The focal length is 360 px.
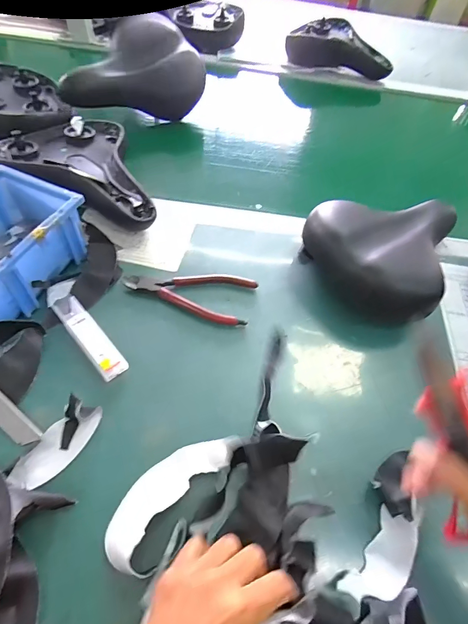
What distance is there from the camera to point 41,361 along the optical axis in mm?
368

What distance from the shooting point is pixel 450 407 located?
245 millimetres

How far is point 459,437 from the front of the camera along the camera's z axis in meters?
0.244

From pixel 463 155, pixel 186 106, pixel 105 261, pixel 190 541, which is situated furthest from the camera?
pixel 463 155

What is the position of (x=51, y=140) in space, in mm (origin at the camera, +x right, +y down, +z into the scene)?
(-274, -257, 541)

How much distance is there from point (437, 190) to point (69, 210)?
1.382 metres

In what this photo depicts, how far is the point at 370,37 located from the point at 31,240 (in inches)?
44.88

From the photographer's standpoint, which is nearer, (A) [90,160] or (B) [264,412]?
(B) [264,412]

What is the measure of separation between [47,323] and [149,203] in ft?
0.643

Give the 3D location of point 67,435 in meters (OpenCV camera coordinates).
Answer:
(-0.151, 0.112, 0.328)

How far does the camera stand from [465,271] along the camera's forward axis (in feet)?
1.674

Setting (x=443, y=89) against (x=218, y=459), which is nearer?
(x=218, y=459)

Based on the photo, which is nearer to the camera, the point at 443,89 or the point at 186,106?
the point at 186,106

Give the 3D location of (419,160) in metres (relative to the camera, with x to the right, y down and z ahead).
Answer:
(0.690, -0.564, 1.342)

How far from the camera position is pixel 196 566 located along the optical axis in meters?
0.249

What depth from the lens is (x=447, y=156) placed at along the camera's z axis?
123.0cm

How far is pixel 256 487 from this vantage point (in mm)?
311

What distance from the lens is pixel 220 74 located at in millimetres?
957

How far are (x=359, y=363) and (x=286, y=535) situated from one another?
0.195m

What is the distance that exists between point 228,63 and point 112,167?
57.9 cm

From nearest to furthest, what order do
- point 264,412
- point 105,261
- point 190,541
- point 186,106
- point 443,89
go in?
point 190,541, point 264,412, point 105,261, point 186,106, point 443,89

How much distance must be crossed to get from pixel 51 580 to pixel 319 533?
0.214 meters

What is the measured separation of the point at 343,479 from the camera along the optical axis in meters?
0.335
